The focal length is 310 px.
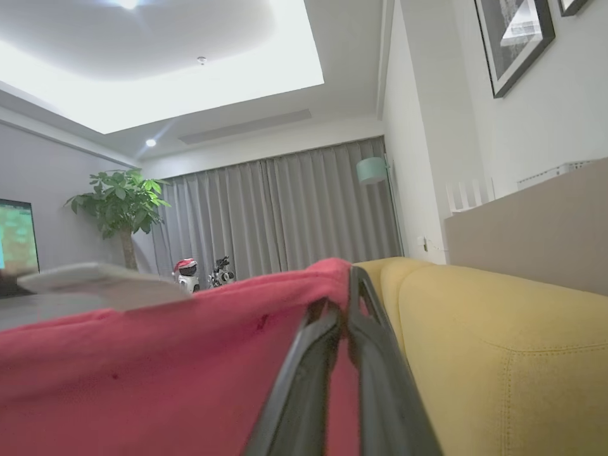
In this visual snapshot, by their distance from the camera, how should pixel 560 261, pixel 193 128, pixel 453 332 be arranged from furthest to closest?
1. pixel 193 128
2. pixel 560 261
3. pixel 453 332

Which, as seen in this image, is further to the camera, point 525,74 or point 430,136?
point 430,136

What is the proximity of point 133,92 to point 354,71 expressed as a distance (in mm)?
1996

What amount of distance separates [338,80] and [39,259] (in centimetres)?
296.0

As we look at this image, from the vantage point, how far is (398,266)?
1.845m

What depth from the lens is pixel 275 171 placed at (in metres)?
3.894

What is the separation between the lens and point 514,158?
1252mm

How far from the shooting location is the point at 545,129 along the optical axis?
1.020 meters

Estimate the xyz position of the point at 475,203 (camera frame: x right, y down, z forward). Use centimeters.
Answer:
(88.2, -12.8, 152.3)

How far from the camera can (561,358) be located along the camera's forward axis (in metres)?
0.314

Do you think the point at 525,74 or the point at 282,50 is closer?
the point at 525,74

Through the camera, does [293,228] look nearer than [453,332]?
No

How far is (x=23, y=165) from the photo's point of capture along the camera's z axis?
2.797m

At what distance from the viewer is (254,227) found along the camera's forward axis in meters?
3.884

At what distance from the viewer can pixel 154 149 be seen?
400.5cm

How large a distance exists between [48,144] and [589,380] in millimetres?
3934

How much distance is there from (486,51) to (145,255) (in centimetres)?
383.7

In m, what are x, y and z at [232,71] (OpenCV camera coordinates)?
(-0.613, -1.357, 2.902)

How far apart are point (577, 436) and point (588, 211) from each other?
0.416m

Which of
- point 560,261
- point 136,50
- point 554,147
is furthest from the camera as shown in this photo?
point 136,50

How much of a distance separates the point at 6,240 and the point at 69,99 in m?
1.359

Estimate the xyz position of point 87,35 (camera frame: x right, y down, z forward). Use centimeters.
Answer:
(-148.1, -132.5, 236.4)

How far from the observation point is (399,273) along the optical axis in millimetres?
1564
